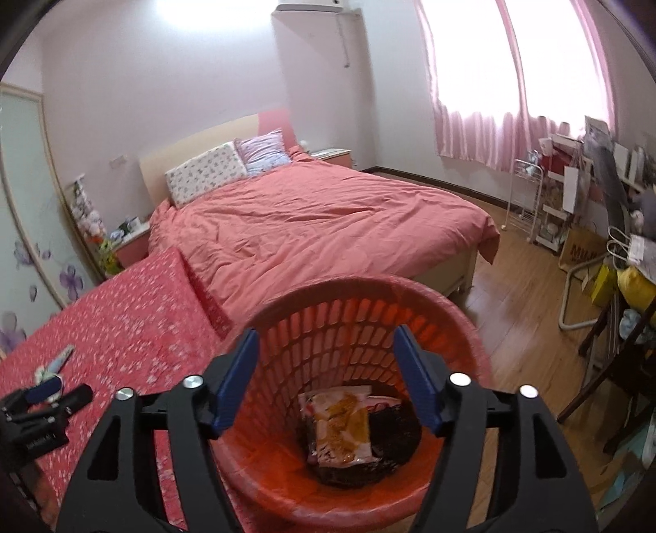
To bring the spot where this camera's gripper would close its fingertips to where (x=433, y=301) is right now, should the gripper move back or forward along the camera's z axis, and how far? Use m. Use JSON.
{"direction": "forward", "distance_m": 0.110}

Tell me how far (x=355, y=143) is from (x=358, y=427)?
2.830 metres

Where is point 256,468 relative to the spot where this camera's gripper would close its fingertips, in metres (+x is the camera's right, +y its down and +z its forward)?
(-0.059, 0.124, 0.020)

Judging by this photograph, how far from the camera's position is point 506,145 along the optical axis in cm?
138.0

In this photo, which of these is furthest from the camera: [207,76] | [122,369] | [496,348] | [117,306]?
[207,76]

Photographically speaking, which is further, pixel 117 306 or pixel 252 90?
pixel 252 90

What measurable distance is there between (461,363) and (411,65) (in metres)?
2.620

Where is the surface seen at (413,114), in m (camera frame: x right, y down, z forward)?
(0.841, -1.513, 2.064)

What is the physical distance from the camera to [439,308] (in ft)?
0.769

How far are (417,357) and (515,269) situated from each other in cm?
147.5

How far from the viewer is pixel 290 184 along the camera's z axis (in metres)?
1.504

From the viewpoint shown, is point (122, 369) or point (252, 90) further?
point (252, 90)

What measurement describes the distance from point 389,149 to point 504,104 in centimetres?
147.0

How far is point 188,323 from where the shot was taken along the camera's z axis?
0.287m

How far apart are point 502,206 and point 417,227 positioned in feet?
5.107

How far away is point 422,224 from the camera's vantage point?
82.1 centimetres

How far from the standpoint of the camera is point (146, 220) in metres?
1.739

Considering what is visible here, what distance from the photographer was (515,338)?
0.826m

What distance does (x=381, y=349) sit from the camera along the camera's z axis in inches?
13.38

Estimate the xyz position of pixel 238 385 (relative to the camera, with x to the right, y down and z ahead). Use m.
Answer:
(-0.033, 0.043, 0.082)

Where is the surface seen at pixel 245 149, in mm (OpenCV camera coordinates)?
(-694, -993, 1883)

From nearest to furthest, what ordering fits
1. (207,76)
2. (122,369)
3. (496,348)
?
(122,369)
(496,348)
(207,76)

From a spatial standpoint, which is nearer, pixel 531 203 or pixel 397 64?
pixel 531 203

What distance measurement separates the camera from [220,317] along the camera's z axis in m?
0.520

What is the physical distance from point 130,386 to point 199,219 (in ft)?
4.337

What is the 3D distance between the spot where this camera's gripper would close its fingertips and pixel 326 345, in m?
0.226

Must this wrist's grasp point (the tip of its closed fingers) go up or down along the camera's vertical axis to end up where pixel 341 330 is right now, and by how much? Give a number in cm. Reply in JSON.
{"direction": "down", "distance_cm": 4.7}
